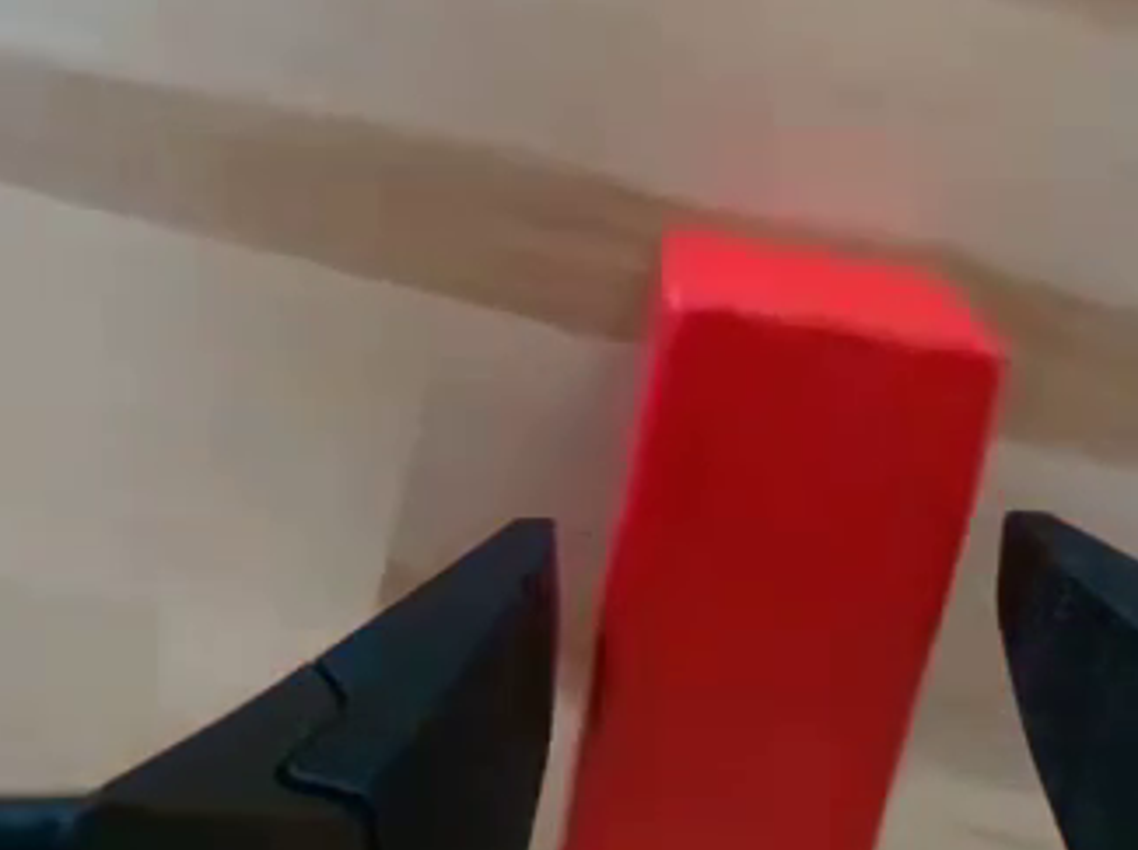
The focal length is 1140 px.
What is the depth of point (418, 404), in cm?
12.6
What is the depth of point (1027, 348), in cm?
12.6
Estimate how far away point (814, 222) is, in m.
0.121
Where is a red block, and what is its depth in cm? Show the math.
Position in the image: (828, 365)
Endpoints: (609, 561), (937, 618)
Apparent span = √((937 - 609)² + (618 - 561)²) = 333 px
True span ≈ 2.9 cm
Distance from the camera = focal length · true span / apparent span = 1140 · 2.9 / 333 = 9.9 cm
